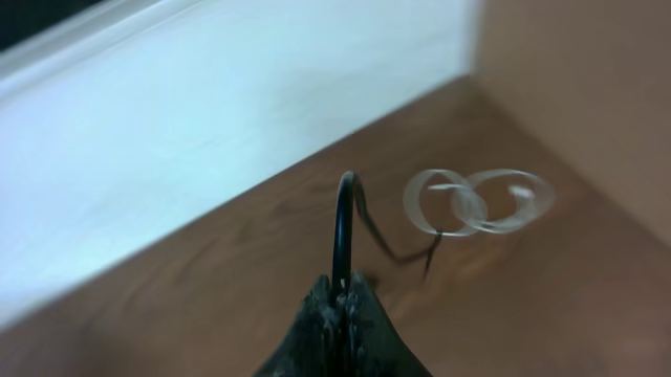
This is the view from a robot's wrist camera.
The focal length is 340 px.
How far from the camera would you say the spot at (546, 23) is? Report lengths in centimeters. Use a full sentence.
In camera coordinates, the spot at (546, 23) has a depth of 47.9 centimeters.
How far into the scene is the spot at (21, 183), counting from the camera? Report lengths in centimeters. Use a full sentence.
Measured from the camera, the spot at (21, 183) is 46.1 centimeters away.
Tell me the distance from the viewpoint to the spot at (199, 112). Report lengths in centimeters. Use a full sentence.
Relative to the camera, the spot at (199, 112) sits at a depth of 51.1 centimeters.
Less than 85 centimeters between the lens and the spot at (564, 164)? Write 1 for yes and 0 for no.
1
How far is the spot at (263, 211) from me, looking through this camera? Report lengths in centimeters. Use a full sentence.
From the lens, the spot at (263, 211) is about 66.7 centimeters away.
